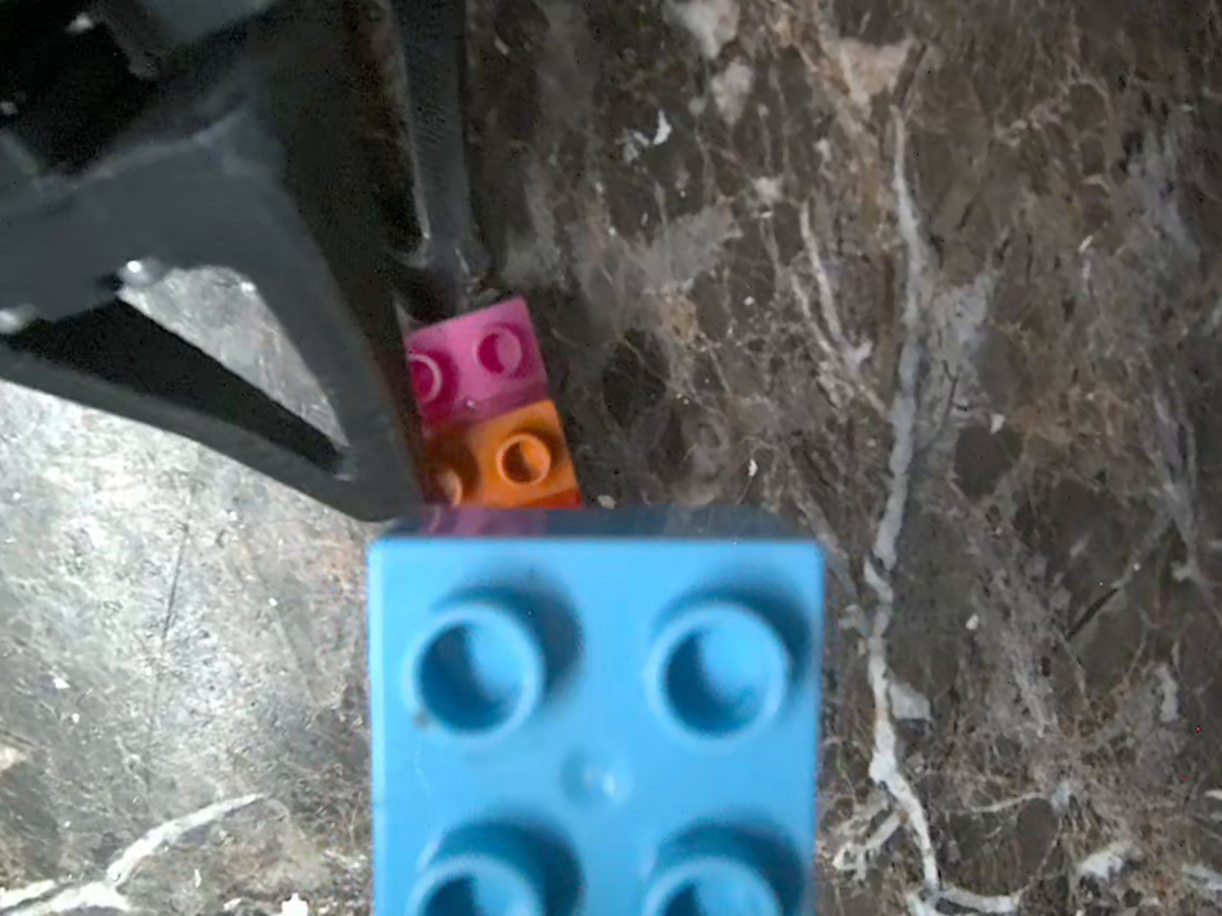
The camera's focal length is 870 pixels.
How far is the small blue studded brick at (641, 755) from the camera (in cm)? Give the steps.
Actual span ≈ 3.5 cm
Opposite edges: (373, 755), (816, 755)
Apparent span = 816 − 373 = 443 px
Depth = focal length × actual span ÷ apparent span = 870 × 3.5 ÷ 443 = 6.9 cm
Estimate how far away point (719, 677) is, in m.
0.07
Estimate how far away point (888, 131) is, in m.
0.18
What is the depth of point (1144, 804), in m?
0.23
